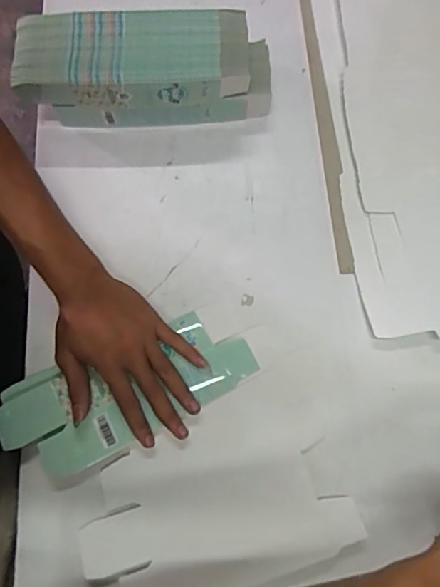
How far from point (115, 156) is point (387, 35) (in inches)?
14.70

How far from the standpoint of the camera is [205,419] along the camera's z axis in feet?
1.60

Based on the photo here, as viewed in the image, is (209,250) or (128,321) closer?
(128,321)

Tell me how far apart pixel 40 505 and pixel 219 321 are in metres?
0.24

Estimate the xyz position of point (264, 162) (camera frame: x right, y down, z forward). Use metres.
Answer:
(0.052, -0.156, 0.566)

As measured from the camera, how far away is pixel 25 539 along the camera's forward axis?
0.47 m

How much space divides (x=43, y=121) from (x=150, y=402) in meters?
0.36

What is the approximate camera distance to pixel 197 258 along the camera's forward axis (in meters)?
0.54

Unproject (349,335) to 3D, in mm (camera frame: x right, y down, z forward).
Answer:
(133, 41, 513)

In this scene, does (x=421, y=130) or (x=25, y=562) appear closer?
(x=25, y=562)

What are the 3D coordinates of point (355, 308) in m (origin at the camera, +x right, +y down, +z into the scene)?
(0.143, 0.013, 0.520)

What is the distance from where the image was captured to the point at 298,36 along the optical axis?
0.62 m

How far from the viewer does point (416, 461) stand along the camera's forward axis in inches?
19.21

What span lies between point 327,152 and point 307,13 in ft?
0.69

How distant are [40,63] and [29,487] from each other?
1.379 feet

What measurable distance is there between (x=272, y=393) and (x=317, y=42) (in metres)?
0.44

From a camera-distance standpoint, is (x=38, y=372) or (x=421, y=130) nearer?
(x=38, y=372)

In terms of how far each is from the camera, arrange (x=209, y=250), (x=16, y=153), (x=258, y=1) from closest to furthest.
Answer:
(x=16, y=153) → (x=209, y=250) → (x=258, y=1)

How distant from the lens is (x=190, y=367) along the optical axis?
49.3cm

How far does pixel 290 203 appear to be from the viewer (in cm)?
55.2

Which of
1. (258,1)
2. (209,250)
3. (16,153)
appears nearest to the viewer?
(16,153)

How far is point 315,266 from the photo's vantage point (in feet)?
1.76

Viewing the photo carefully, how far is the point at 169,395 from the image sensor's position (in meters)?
0.48
